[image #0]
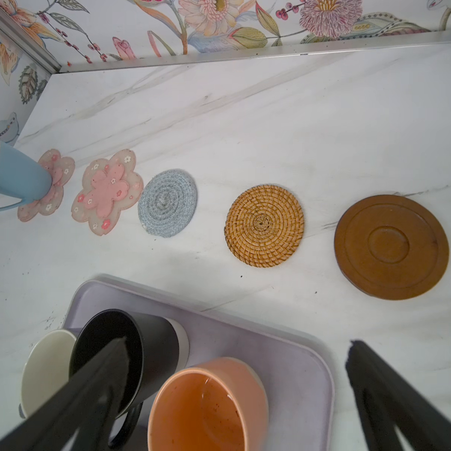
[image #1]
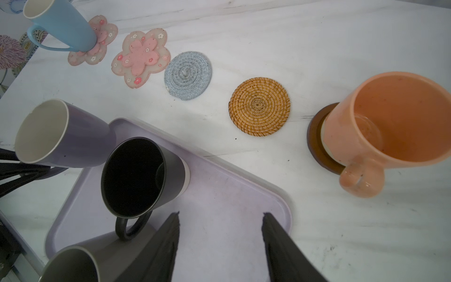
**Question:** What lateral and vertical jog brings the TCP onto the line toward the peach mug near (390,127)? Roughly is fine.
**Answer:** right by 22 cm; up by 0 cm

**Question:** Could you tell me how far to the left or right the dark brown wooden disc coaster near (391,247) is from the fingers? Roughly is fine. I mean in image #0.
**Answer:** right by 17 cm

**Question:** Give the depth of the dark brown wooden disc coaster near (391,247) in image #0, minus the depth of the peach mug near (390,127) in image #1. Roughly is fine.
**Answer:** 7 cm

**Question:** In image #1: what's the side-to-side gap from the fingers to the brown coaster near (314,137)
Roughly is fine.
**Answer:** right by 15 cm

